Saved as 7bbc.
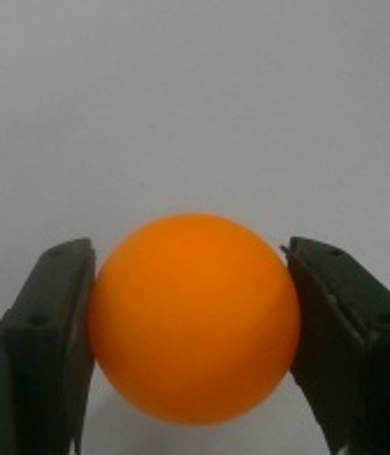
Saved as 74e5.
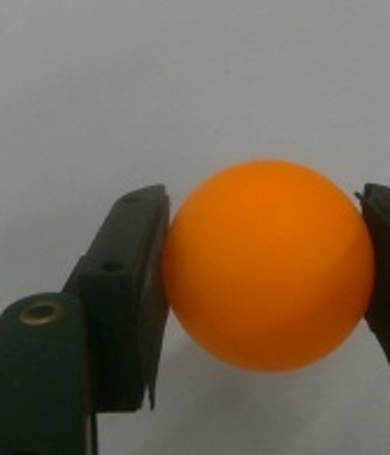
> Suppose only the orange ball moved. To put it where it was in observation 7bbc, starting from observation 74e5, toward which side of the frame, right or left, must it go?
left
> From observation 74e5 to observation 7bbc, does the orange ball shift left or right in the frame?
left
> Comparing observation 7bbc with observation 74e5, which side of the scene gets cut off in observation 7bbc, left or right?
left
